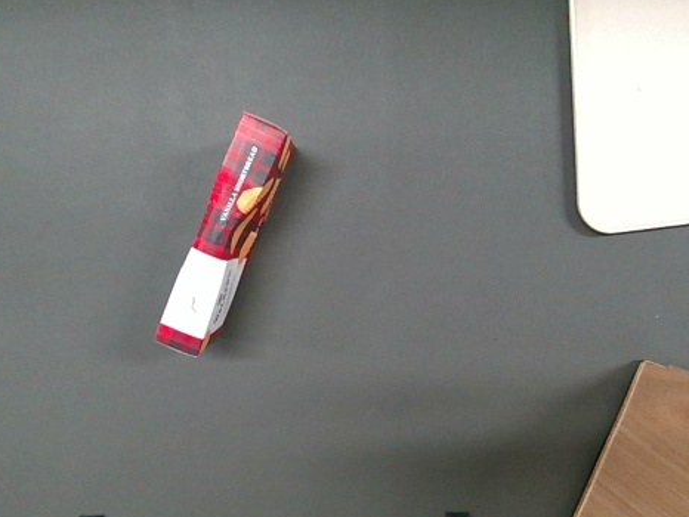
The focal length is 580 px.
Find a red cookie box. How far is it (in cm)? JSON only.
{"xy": [225, 231], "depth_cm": 47.8}
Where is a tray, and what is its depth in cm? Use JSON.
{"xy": [680, 105], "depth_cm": 55.5}
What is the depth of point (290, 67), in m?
0.554
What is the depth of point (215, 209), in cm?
47.4
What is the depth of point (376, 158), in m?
0.569
